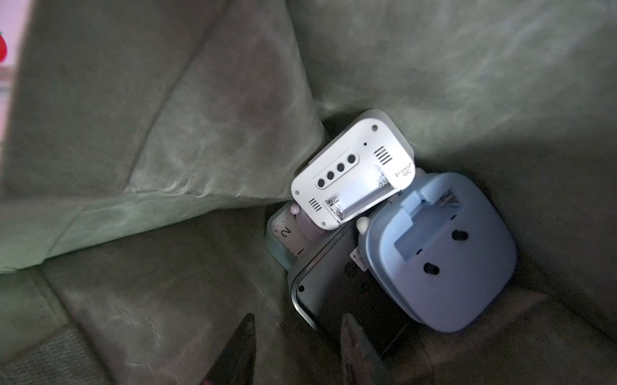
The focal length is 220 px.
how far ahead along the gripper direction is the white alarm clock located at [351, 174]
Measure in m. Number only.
0.095
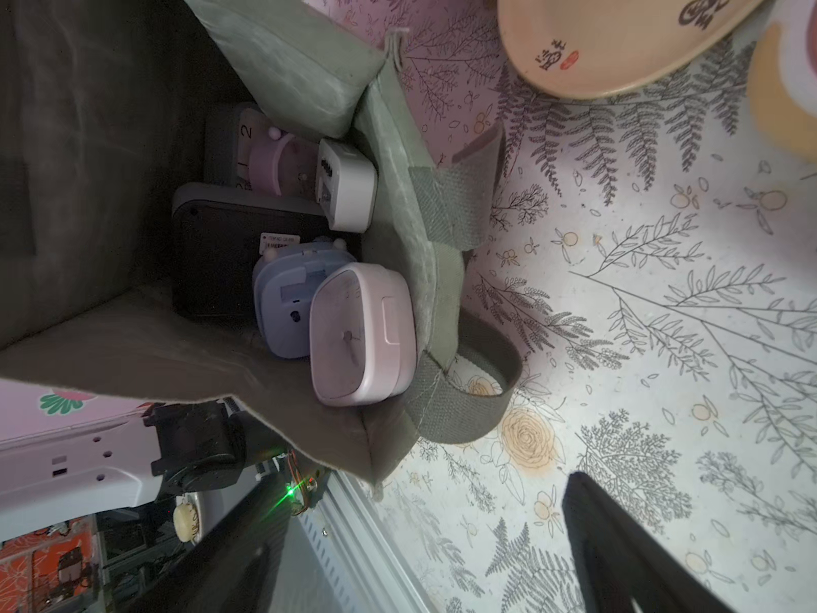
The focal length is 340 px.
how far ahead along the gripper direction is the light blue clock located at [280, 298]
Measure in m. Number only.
0.154
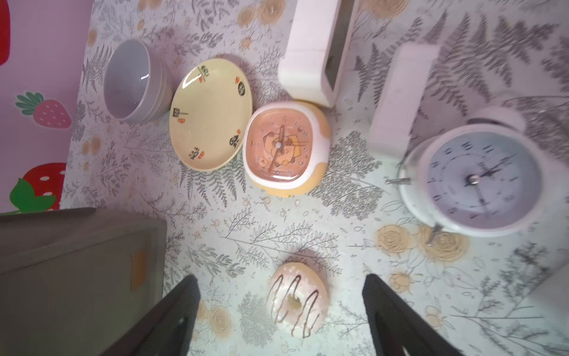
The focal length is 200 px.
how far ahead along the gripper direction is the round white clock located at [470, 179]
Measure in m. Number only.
0.067
